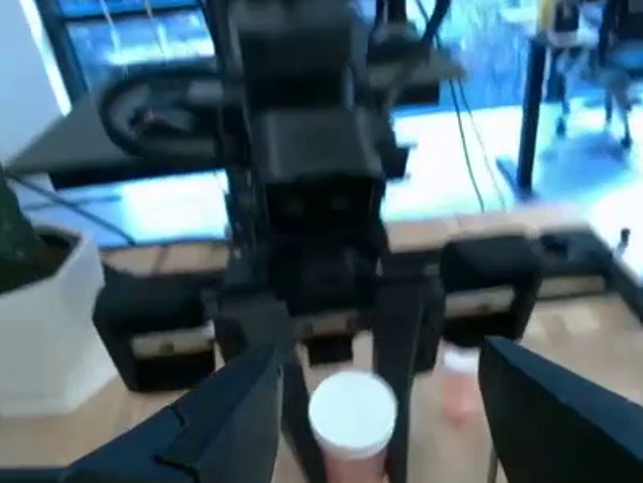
sideways + vertical offset from gripper axis to the capped bottle at [353, 415]
Tell me briefly. Shift 0.6 cm left and 4.3 cm down.
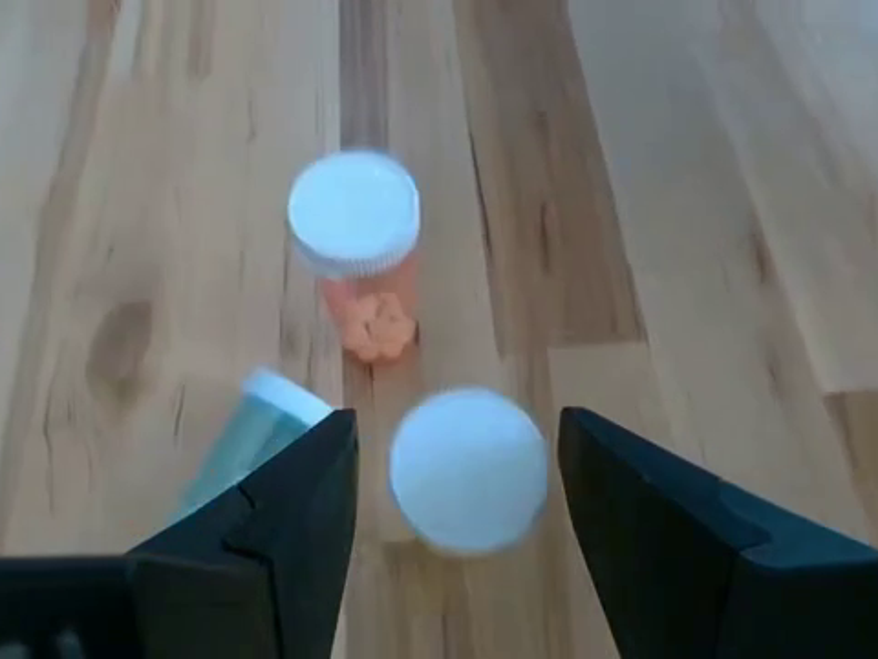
sideways + vertical offset from gripper axis to the upright pink-orange bottle at [355, 211]
Tell me briefly. Shift 2.2 cm left and 3.7 cm up.
